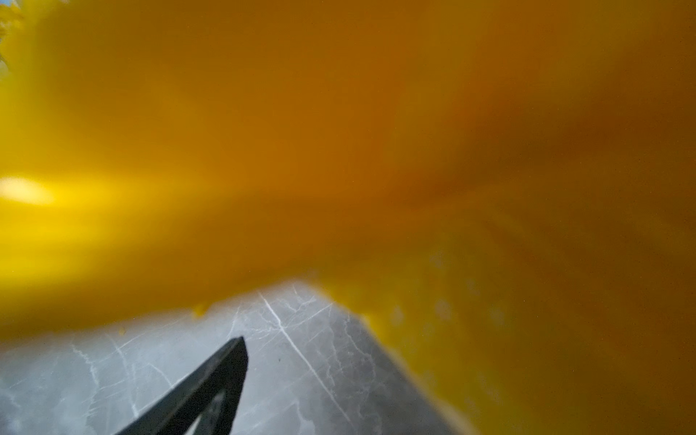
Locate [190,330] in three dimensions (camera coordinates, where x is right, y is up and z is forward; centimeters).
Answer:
(-13.6, -8.8, 18.9)

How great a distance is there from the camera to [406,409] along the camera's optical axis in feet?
0.492

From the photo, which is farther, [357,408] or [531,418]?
[357,408]

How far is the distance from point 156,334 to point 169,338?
0.043ft

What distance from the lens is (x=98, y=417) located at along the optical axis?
0.155m

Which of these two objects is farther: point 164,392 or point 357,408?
point 357,408

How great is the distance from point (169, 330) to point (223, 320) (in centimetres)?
4.2

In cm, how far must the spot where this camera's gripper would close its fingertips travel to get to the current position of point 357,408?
8.7

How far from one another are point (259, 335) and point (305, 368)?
44 mm

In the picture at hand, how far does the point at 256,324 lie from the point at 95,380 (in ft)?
0.356

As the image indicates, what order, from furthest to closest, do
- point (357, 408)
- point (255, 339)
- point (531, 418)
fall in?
point (255, 339), point (357, 408), point (531, 418)

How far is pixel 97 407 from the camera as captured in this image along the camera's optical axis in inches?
6.28

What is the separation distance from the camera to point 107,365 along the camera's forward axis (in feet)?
0.577

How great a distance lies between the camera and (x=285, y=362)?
0.560 feet

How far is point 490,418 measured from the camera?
79 mm

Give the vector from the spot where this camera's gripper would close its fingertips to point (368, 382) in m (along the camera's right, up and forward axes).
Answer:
(0.004, -0.056, 0.066)

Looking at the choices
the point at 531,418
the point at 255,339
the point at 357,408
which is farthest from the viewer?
the point at 255,339

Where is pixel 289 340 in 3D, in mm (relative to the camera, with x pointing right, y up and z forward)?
(-56, -91, 180)

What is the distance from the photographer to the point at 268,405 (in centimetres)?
15.5

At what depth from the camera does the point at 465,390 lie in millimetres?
152

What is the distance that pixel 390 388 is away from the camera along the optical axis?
6.20 inches

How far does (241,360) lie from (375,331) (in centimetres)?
10.4

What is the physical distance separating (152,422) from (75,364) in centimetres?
20.1

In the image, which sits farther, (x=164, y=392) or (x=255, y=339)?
(x=255, y=339)

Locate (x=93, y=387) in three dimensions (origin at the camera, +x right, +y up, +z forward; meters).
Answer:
(-0.186, -0.114, 0.167)

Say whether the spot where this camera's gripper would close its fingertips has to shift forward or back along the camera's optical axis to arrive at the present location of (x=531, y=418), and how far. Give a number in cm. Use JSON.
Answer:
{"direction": "back", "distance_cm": 3.4}
